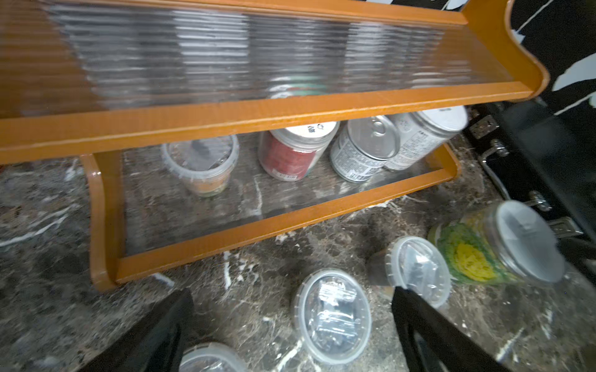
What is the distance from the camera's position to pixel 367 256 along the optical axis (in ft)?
0.926

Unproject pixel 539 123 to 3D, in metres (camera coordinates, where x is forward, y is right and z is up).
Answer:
(0.417, 0.495, 0.106)

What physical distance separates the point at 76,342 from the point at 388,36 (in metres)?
0.411

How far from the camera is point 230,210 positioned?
264 mm

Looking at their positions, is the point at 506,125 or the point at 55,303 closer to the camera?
the point at 55,303

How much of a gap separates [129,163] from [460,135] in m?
0.597

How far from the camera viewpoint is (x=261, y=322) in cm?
22.2

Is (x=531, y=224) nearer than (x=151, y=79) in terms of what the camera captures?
No

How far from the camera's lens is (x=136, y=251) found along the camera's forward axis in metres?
0.222

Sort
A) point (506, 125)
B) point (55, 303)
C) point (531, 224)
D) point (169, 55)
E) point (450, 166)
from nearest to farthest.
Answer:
point (169, 55), point (55, 303), point (531, 224), point (450, 166), point (506, 125)

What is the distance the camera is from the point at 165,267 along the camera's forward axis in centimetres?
20.6

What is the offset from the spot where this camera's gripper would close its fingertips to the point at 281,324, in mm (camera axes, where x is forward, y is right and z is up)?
(130, -13, -96)

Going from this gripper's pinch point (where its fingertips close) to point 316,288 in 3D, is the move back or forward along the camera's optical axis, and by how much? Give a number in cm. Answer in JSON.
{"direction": "forward", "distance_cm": 9.8}

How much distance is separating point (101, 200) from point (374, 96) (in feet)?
0.867

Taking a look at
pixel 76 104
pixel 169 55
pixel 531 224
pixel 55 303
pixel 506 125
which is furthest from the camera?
pixel 506 125

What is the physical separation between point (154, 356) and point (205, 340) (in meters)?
0.164

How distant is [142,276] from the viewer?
19.9cm

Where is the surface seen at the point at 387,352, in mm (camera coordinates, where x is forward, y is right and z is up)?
(239, 109, -186)

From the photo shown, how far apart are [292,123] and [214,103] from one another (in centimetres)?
5.2

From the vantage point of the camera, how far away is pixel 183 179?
0.636 ft

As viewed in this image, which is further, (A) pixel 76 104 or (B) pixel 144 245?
(B) pixel 144 245

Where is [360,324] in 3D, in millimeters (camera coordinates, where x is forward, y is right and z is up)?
(186, 61, -121)

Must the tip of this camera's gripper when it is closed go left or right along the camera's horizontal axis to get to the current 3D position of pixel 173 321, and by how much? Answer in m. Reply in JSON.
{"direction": "left", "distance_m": 0.046}

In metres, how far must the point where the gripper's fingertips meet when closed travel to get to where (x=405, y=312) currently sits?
0.049

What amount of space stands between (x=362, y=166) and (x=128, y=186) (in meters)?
0.287

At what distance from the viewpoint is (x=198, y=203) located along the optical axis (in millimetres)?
258

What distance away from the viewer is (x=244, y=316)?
0.221 m
